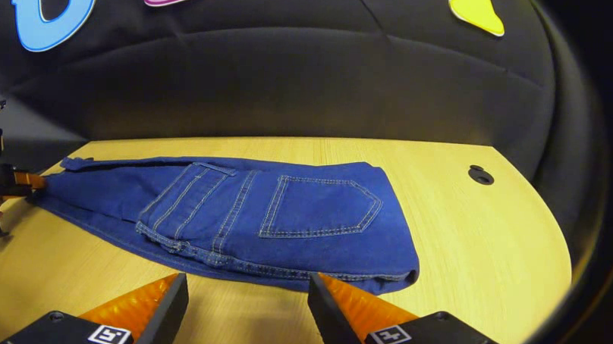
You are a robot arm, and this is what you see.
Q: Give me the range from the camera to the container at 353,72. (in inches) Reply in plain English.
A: I can't see the container here.
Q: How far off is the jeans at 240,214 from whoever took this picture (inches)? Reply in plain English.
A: 10.1 inches or so.
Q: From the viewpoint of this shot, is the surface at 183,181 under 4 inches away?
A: no
